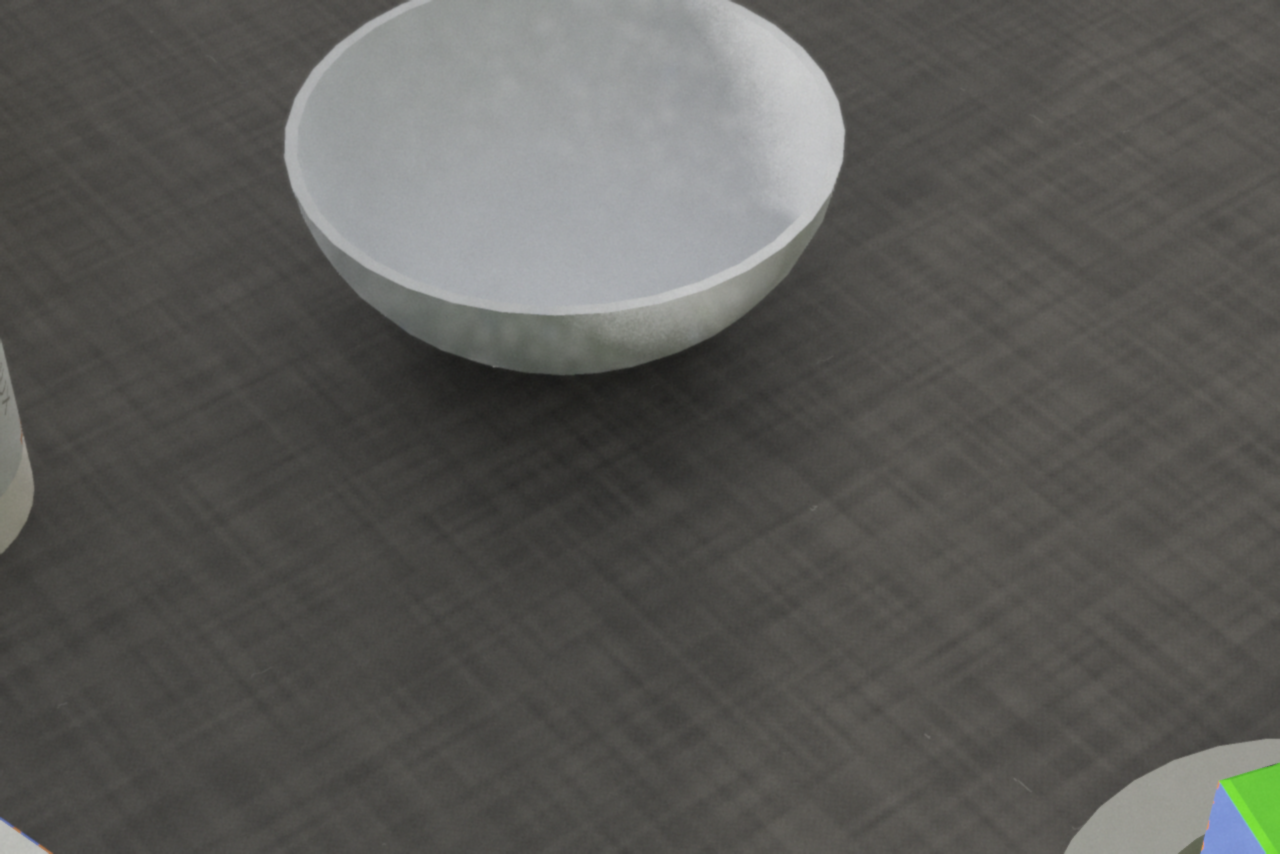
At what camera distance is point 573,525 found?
59.5cm

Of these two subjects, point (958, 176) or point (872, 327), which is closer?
point (872, 327)

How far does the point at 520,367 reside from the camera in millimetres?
602

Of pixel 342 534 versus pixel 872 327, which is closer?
pixel 342 534

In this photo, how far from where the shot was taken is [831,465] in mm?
609

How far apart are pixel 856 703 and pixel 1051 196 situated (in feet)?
0.604

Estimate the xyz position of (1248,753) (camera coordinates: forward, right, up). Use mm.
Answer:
(485, 115, -62)

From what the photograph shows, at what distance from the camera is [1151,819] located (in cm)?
47.4

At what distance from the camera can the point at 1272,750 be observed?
0.486 meters

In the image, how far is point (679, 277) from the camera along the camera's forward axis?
651 millimetres

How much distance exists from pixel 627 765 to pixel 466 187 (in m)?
0.191

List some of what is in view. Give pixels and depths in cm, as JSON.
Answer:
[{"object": "bowl", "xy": [564, 173], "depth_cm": 68.0}]

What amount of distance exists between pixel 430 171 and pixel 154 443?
4.27 inches

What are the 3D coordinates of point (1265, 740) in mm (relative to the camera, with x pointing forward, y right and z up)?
(488, 119, -59)

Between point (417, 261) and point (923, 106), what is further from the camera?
point (923, 106)

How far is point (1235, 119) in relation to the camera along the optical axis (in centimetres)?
70.4

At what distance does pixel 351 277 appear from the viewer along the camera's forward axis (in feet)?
1.965

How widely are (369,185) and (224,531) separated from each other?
108 mm
